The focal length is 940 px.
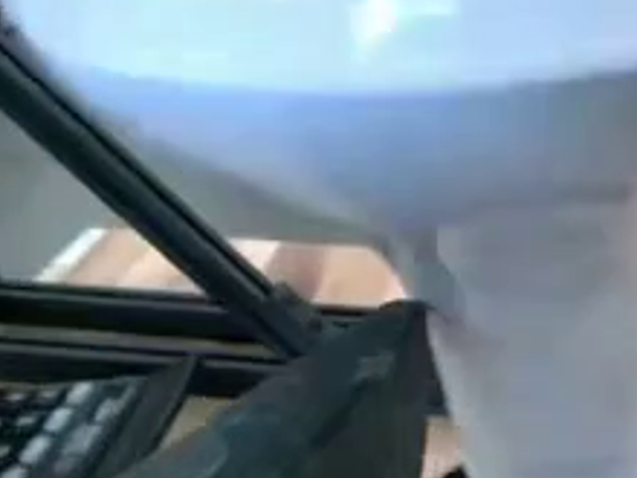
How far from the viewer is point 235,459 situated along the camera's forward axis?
0.072 meters

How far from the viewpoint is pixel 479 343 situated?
0.411 ft

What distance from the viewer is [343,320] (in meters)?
0.543

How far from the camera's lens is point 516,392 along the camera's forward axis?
0.424ft

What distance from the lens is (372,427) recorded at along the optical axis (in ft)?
0.288

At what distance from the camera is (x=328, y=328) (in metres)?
0.502

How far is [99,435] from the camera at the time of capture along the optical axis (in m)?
0.447
